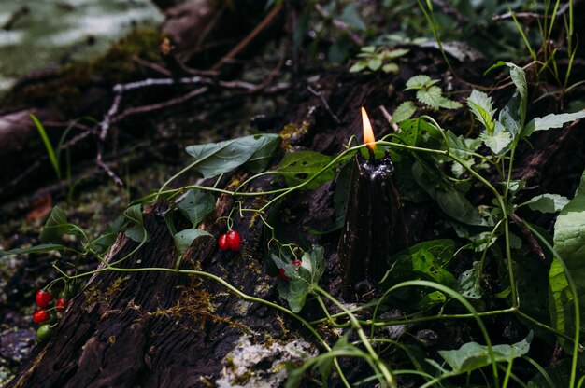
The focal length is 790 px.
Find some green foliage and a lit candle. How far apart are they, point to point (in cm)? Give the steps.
Green foliage: at (481, 355), depth ≈ 45.1 cm
Lit candle: at (369, 221), depth ≈ 49.5 cm
Difference in the image plane ≈ 9.7 cm
Depth difference = 49.5 - 45.1 = 4.4 cm
Distance = sqrt(difference in the image plane^2 + depth difference^2) = sqrt(9.7^2 + 4.4^2) = 10.7 cm
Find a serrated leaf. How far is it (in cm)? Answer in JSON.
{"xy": [233, 154], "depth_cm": 58.4}
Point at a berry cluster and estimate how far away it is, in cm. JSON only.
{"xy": [47, 313], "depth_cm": 53.8}
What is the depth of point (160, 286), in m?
0.53
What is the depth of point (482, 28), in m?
0.79
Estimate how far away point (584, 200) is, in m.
0.51
